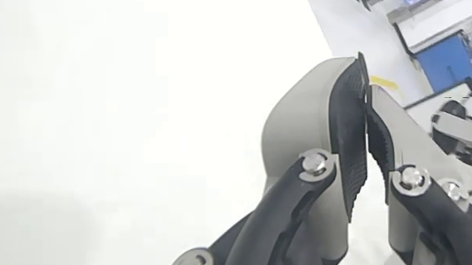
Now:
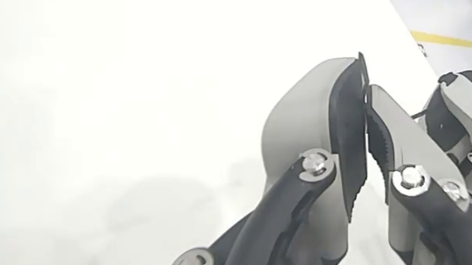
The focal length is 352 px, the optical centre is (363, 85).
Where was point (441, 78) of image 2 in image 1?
hidden
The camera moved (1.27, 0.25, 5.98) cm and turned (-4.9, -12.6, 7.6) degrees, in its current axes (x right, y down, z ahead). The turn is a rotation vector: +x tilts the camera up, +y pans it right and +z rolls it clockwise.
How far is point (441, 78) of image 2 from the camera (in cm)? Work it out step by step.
Same point in image 1: hidden, so can't triangulate
Depth by eye ≈ 20.6 cm
